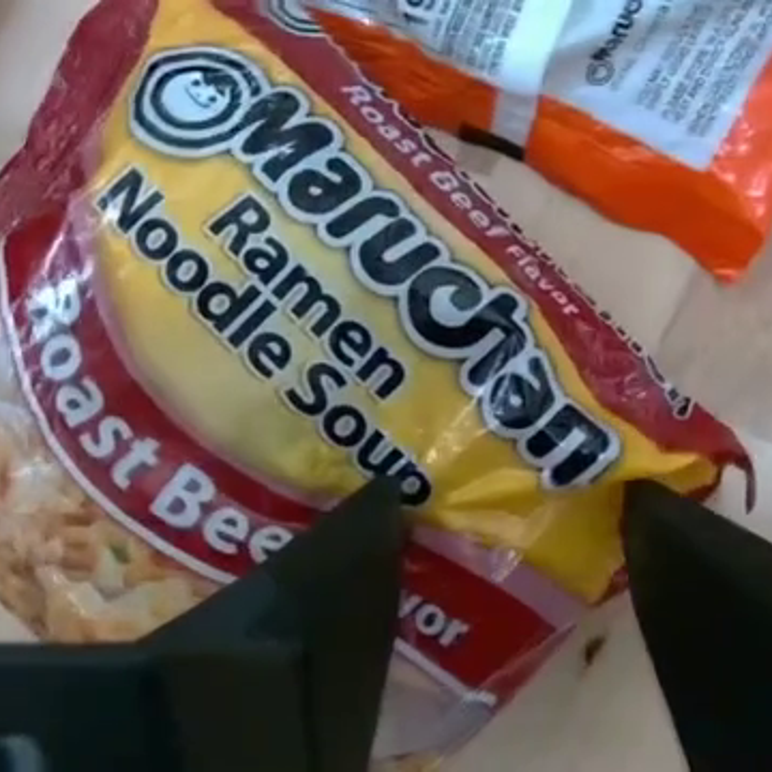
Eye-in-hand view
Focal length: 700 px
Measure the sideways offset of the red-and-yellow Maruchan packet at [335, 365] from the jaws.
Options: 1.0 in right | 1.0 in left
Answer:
1.0 in left
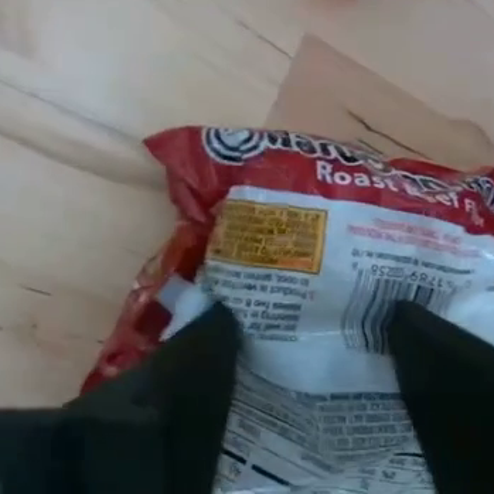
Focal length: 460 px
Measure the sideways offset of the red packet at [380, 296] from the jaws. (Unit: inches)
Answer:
0.5 in right
